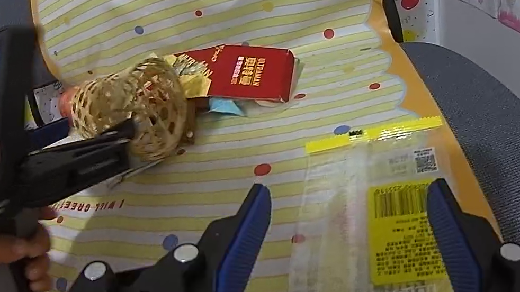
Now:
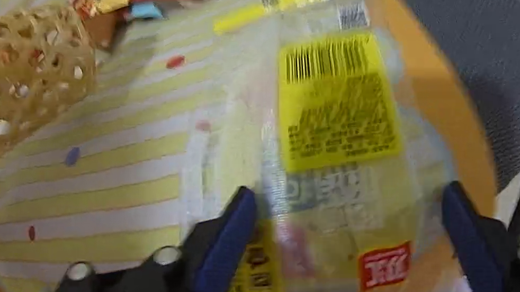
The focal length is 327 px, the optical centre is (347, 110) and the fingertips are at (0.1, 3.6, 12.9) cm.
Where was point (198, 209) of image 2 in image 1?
out of view
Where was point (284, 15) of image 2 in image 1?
[369, 151]
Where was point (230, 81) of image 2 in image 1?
[319, 200]
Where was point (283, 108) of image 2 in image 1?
[372, 237]
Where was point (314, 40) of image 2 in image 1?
[396, 182]
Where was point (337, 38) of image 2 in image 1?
[413, 182]
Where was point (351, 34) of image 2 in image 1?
[424, 179]
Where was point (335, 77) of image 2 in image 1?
[411, 216]
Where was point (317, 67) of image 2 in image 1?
[398, 207]
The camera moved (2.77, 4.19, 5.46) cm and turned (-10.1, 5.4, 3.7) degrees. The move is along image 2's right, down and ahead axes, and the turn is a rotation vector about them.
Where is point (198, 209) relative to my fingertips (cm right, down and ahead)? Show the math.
In image 1: out of view, so can't triangulate
Depth ~ 12.3 cm
Right of the camera ~ -6.2 cm
Down from the camera ~ 4.1 cm
Offset = (right, down, depth) - fingertips = (-6.2, 4.1, 12.3) - (0.1, 3.6, 12.9) = (-6.3, 0.5, -0.6) cm
If I closed now, would that point be between the fingertips? no
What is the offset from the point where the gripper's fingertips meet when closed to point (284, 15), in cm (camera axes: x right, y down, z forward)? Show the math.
In image 1: (369, 151)
Lens distortion: small
Corrected for the turn = (369, 151) rotated by (10.1, -5.4, -3.7) degrees = (339, 93)
Shift in y = 93 - 15 = 78 px
Pixels from centre = 93 - 110 = -17 px
Depth = (focal length * move down - pixels from centre * move ahead) / shift = (327 * 4.19 - (-17) * 5.46) / 78 = (1370.13 - (-92.82)) / 78 = 1462.95 / 78 = 18.8 cm
Right of the camera ~ -3.8 cm
Down from the camera ~ -5.7 cm
Offset = (right, down, depth) - fingertips = (-3.8, -5.7, 18.8) - (0.1, 3.6, 12.9) = (-3.9, -9.3, 5.9) cm
If I closed now, would that point be between the fingertips? no
